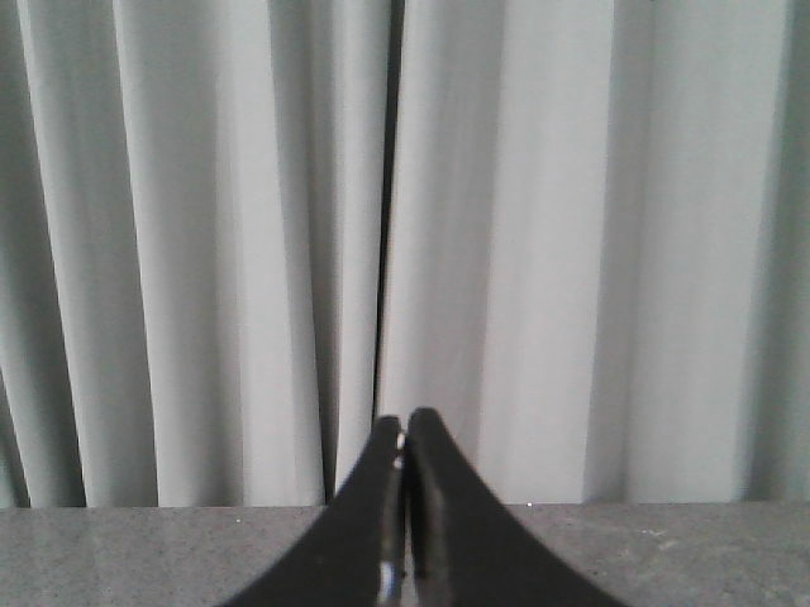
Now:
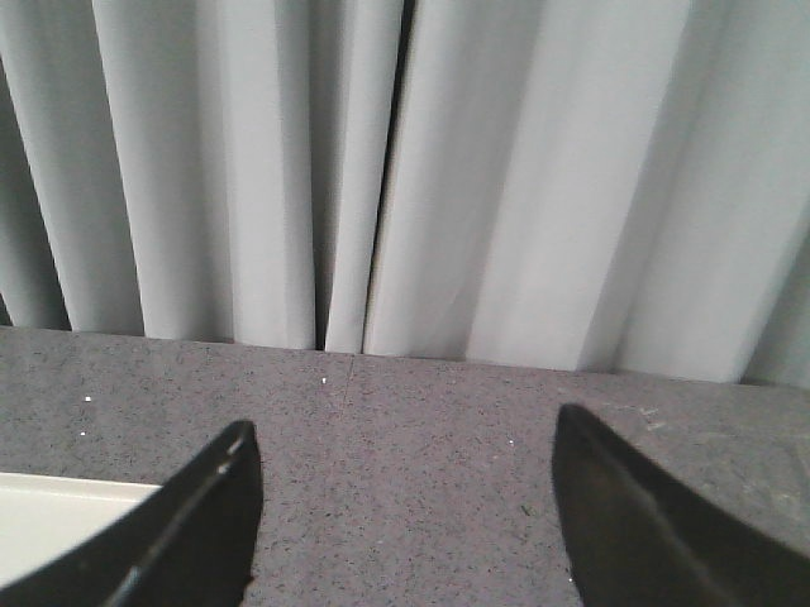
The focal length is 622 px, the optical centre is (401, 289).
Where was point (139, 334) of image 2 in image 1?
[153, 504]
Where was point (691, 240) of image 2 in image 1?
[662, 362]
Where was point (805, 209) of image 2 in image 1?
[753, 320]
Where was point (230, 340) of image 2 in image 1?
[241, 503]
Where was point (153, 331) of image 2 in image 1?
[167, 499]
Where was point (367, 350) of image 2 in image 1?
hidden
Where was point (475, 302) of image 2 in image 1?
[475, 443]
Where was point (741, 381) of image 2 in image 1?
[745, 498]
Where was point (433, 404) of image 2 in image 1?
hidden
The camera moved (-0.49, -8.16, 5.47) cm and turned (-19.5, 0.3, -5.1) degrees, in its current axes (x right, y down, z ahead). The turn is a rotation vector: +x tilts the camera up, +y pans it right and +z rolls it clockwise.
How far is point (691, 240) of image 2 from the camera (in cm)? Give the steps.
Same point in image 1: (662, 362)
Lens distortion: small
Corrected for the turn = (662, 362) rotated by (19.5, -0.3, 5.1) degrees = (663, 171)
Shift in y = 171 - 240 = -69 px
Pixels from centre = 171 - 289 = -118 px
Depth = (focal length * move down - pixels from centre * move ahead) / shift = (622 * (-8.16) - (-118) * 5.47) / (-69) = (-5075.52 - (-645.46)) / (-69) = -4430.06 / (-69) = 64.2 cm
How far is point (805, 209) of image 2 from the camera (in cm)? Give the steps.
Same point in image 1: (753, 320)
Lens distortion: small
Corrected for the turn = (753, 320) rotated by (19.5, -0.3, 5.1) degrees = (766, 137)
Shift in y = 137 - 209 = -72 px
Pixels from centre = 137 - 289 = -152 px
Depth = (focal length * move down - pixels from centre * move ahead) / shift = (622 * (-8.16) - (-152) * 5.47) / (-72) = (-5075.52 - (-831.44)) / (-72) = -4244.08 / (-72) = 58.9 cm
